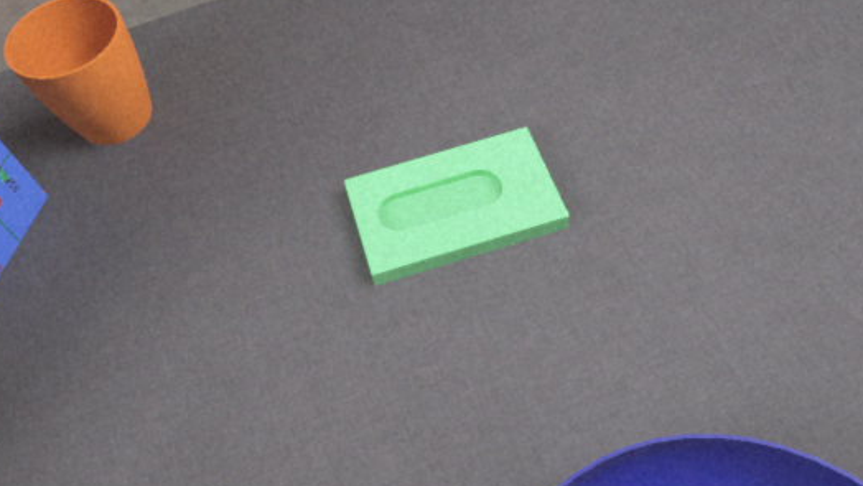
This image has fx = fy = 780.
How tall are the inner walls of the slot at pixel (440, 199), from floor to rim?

about 0.4 centimetres

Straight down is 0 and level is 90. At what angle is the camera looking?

about 32 degrees

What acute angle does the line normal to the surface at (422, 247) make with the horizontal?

about 89 degrees

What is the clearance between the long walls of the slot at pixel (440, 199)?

about 1.8 centimetres

